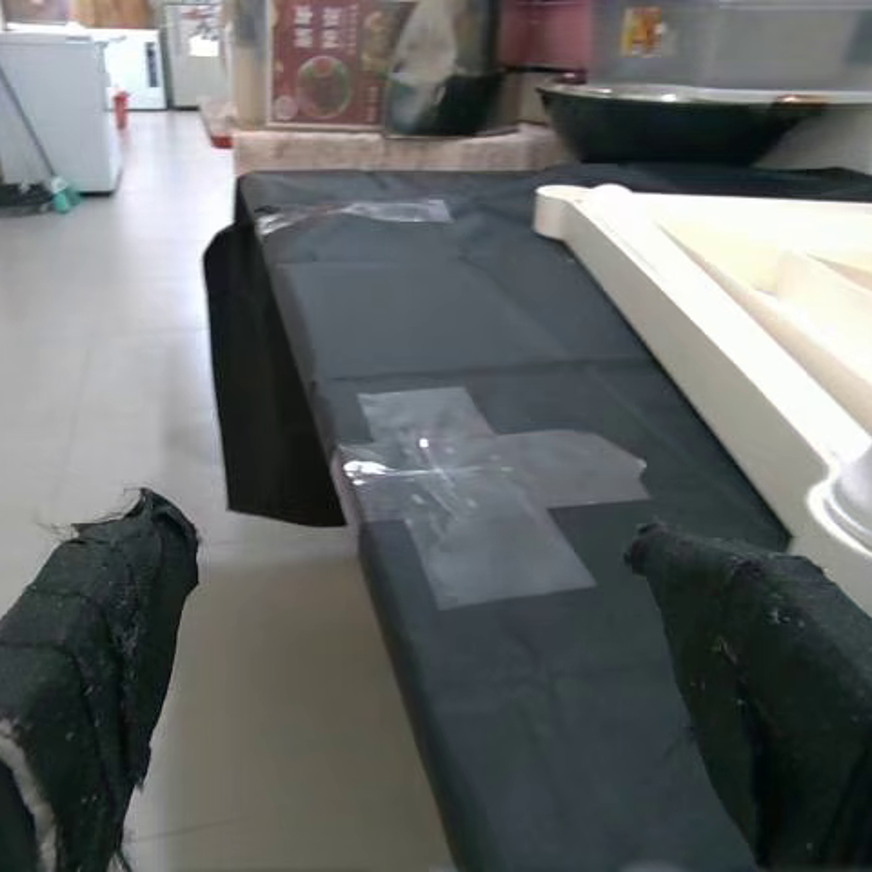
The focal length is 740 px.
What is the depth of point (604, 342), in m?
0.430
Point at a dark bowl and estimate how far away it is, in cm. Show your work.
Location: (591, 128)
Edges: (552, 121), (789, 128)
Apparent span = √((789 - 552)² + (128 - 121)²) = 237 px
Real span ≈ 29.4 cm
Distance = focal length × real span / apparent span = 740 × 29.4 / 237 = 91.8 cm
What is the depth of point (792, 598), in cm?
7.3
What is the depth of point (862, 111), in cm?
96.2
